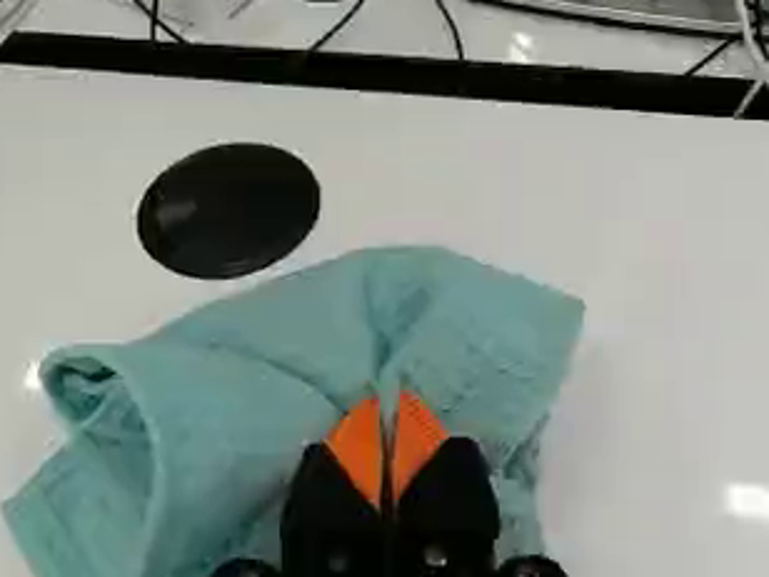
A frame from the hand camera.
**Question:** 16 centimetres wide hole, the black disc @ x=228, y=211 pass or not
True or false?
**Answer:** true

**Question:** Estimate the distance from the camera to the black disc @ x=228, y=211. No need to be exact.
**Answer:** 28 centimetres

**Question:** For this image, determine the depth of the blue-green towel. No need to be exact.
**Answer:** 18 centimetres

